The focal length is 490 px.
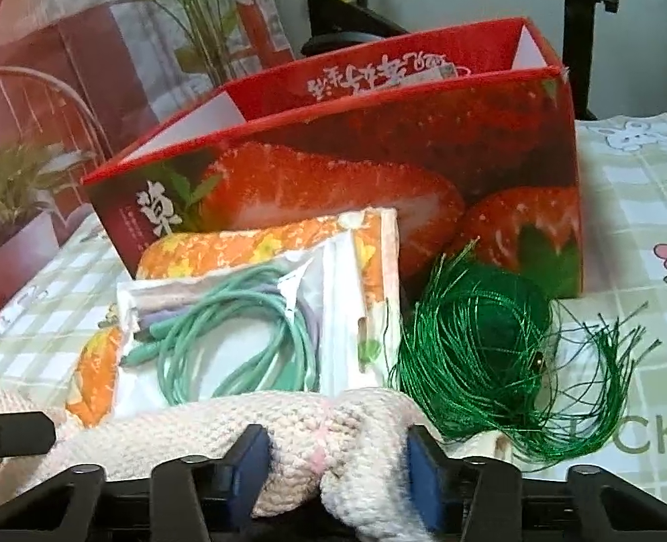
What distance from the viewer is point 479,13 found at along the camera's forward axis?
113.8 centimetres

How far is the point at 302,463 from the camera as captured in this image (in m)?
0.13

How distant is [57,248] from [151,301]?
1.774 ft

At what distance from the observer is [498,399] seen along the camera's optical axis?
0.623 ft

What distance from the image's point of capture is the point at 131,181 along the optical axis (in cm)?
30.1

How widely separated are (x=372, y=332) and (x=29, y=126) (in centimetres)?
67.8

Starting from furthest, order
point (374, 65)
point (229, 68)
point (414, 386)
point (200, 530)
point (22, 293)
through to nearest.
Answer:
point (229, 68) → point (22, 293) → point (374, 65) → point (414, 386) → point (200, 530)

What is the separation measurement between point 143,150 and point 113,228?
0.08 meters

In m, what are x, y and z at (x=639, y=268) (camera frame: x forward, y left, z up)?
(0.262, -0.183, 0.005)

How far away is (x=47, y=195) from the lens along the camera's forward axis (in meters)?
0.67

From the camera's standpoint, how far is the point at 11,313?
0.52 meters

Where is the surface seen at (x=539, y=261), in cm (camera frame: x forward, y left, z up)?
(25.3, -11.0, 0.7)

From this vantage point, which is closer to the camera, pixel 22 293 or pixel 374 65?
pixel 374 65

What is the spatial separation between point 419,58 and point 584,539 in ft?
1.40

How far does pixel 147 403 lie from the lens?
9.52 inches

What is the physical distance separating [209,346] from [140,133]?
67.8 cm

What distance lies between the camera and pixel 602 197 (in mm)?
338

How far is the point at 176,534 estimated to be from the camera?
0.211 feet

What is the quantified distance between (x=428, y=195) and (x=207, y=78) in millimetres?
784

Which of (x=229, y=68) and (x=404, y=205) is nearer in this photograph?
(x=404, y=205)

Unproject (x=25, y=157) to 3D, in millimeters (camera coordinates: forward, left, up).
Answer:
(633, 453, 179)

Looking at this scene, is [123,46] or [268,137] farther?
[123,46]

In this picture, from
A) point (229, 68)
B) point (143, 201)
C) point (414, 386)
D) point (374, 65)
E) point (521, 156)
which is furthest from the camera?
point (229, 68)
